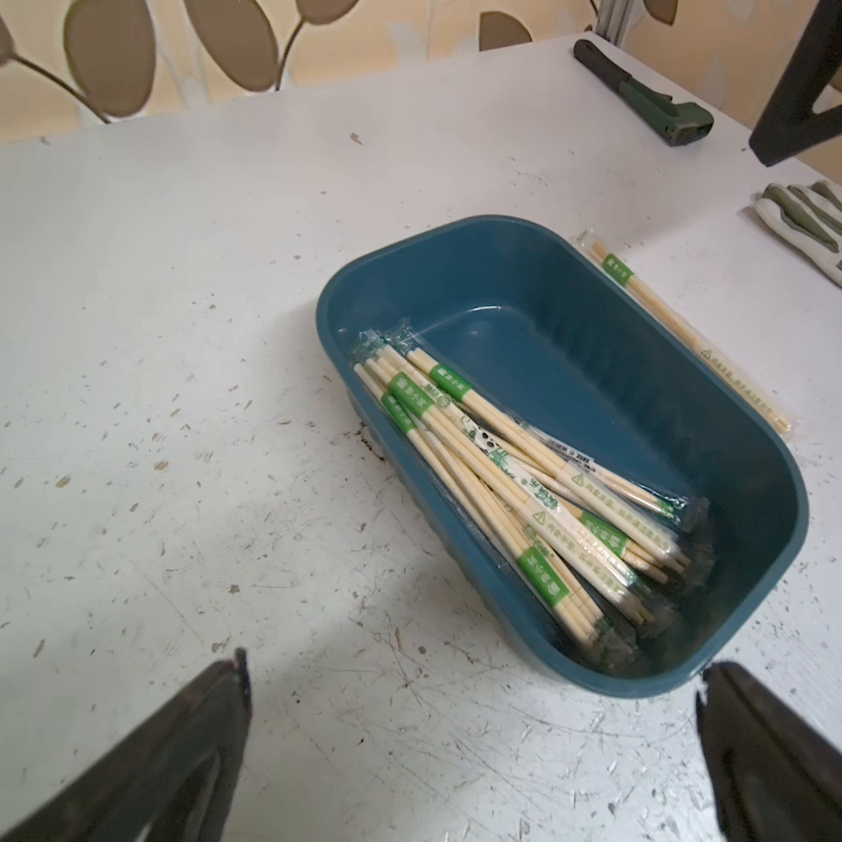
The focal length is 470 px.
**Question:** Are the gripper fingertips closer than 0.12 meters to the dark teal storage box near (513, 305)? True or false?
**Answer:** False.

